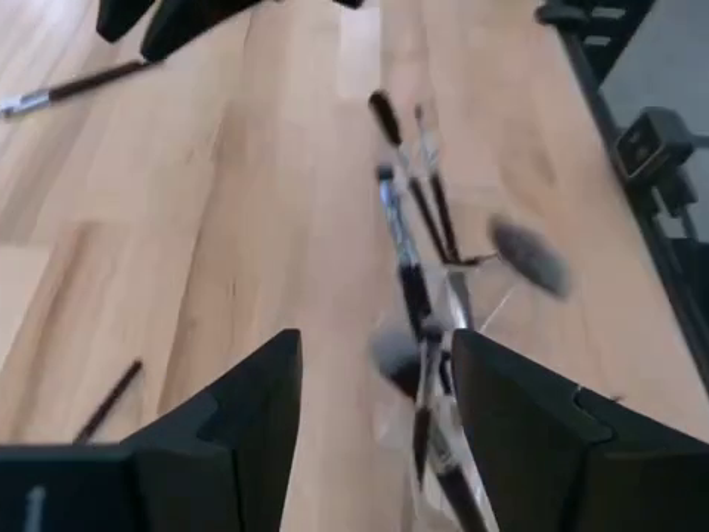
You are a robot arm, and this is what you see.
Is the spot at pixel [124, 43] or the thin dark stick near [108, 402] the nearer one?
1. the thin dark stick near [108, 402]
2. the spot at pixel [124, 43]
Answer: 1
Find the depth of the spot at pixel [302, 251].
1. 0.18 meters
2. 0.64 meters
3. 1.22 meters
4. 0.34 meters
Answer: 4
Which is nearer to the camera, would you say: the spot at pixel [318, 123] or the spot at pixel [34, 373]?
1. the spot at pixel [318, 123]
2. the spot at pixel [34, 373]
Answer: 2
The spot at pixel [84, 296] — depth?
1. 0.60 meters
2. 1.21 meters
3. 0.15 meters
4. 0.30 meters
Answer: 4
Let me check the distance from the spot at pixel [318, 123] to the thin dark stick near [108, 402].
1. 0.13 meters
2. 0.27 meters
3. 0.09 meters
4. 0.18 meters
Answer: 2
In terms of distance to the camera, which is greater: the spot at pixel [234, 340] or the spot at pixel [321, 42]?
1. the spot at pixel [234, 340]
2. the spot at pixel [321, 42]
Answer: 2
